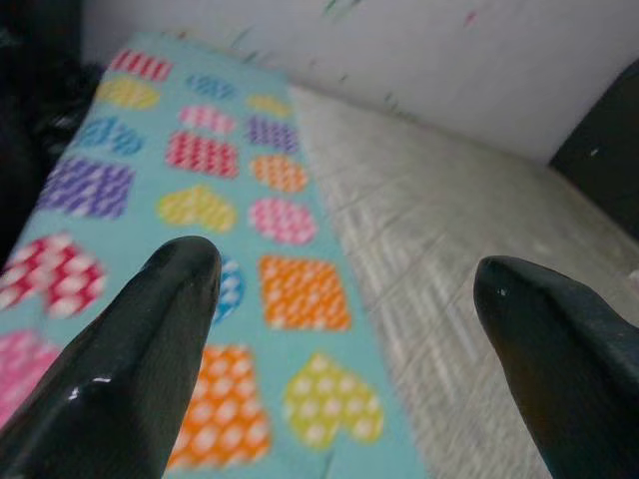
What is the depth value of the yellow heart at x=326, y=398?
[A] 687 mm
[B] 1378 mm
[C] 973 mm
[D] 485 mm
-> [D]
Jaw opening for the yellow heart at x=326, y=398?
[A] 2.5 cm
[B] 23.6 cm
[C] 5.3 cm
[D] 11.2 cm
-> [D]
